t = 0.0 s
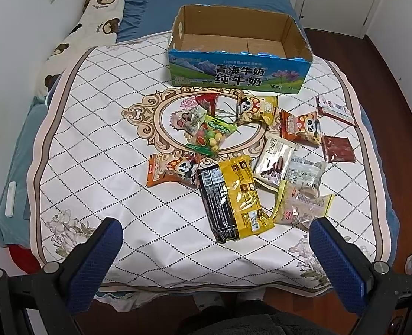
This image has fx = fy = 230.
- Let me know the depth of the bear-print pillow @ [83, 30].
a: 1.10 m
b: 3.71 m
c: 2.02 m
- a
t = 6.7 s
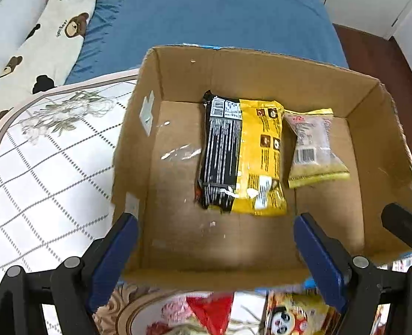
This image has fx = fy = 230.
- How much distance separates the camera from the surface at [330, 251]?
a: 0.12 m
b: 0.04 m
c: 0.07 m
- c
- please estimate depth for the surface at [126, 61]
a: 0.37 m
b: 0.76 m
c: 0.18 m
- b
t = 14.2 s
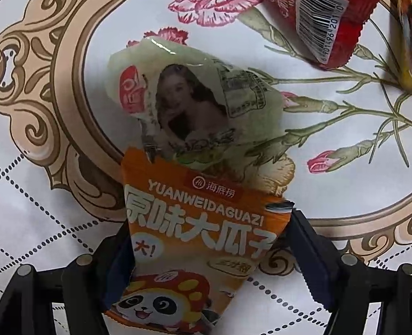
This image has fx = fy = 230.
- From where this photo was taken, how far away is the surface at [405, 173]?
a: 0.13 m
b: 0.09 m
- b
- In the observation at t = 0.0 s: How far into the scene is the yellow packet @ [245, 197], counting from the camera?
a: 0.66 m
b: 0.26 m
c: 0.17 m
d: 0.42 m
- d
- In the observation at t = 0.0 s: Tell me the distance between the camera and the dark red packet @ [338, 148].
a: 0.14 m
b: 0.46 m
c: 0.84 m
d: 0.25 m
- b
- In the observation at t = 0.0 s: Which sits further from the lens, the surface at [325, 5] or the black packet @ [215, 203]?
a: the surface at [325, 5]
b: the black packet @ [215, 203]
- a
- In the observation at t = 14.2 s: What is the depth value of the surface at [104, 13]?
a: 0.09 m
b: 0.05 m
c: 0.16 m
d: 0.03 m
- a
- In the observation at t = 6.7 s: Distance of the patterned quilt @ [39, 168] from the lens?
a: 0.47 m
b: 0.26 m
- b
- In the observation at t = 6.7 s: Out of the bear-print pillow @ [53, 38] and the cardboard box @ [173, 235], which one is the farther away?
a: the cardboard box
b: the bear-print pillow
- b
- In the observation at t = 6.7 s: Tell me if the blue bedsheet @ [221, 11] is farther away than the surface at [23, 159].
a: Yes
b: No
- a
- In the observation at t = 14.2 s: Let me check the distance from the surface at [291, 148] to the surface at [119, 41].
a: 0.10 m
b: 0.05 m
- a
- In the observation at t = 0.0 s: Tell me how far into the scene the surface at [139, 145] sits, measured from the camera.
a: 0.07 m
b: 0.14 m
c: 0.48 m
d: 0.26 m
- c
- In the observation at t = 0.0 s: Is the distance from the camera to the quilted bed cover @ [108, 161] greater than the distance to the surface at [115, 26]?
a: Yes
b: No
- b
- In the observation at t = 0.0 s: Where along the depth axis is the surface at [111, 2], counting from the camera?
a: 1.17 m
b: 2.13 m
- a
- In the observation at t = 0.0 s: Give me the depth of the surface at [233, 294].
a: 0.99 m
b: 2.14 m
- a
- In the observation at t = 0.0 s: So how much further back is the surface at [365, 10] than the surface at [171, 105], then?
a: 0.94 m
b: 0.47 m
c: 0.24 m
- a
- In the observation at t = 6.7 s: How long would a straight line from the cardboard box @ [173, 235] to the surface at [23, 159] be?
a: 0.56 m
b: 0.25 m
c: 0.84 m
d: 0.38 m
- b
